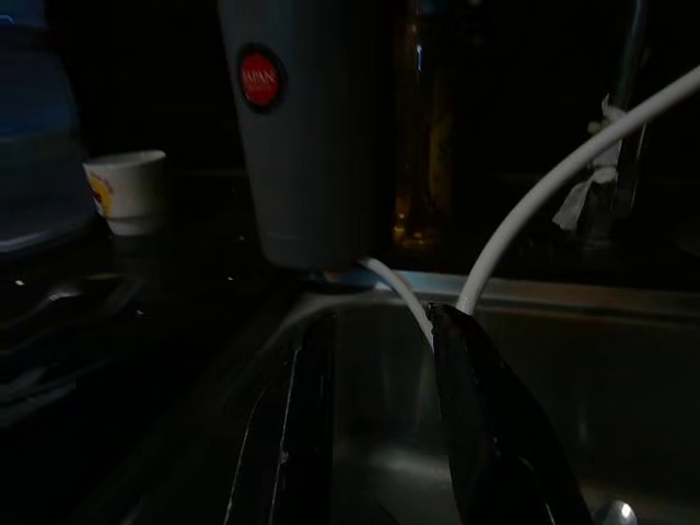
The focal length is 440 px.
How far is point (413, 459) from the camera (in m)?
0.405
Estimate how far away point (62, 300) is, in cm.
34.9
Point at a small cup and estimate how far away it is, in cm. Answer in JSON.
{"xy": [127, 181], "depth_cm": 46.8}
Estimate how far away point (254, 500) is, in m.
0.059
